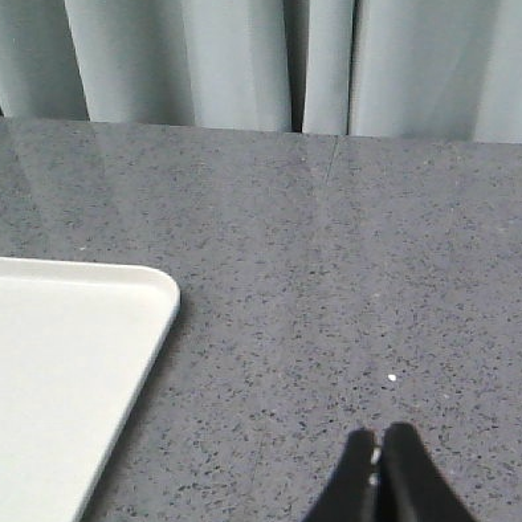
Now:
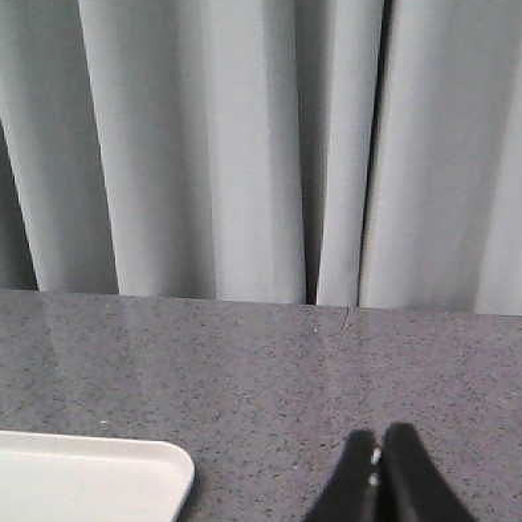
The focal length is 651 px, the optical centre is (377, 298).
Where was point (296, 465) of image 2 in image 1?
[285, 291]
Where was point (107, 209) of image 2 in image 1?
[68, 22]
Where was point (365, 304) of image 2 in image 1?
[355, 131]
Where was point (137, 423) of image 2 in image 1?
[117, 250]
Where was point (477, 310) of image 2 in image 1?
[476, 138]
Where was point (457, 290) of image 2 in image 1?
[455, 117]
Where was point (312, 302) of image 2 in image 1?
[298, 130]
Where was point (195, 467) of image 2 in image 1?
[180, 292]
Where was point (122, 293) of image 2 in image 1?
[93, 119]
